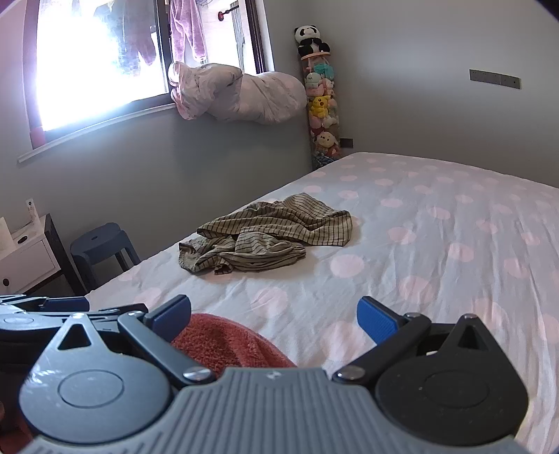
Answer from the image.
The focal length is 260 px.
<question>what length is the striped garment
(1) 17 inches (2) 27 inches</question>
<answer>(1) 17 inches</answer>
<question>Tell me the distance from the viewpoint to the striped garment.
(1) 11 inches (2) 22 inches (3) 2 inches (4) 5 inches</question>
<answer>(2) 22 inches</answer>
